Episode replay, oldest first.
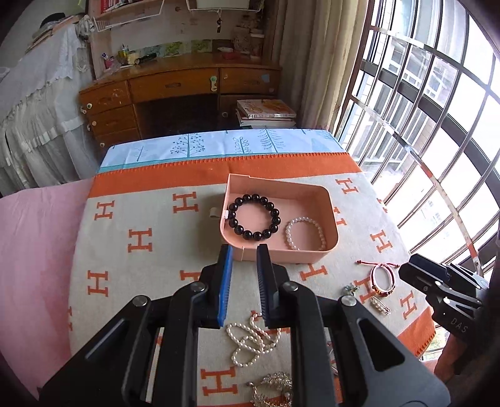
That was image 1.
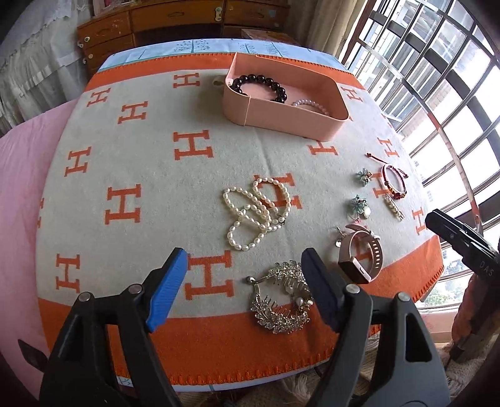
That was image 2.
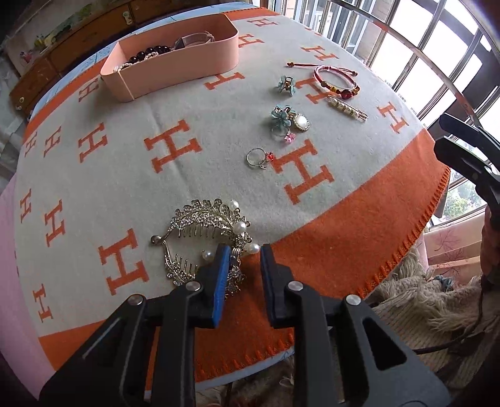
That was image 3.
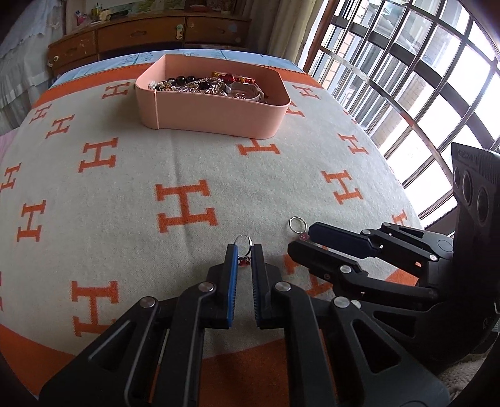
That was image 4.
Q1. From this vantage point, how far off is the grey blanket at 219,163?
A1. 7 in

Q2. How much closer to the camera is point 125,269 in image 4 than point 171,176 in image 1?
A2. 10 in

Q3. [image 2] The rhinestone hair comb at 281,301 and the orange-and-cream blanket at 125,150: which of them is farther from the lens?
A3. the orange-and-cream blanket

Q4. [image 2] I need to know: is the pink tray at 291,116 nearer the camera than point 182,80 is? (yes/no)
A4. yes

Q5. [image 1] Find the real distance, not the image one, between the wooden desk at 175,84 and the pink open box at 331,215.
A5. 38 in

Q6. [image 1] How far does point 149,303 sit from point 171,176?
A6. 13 in

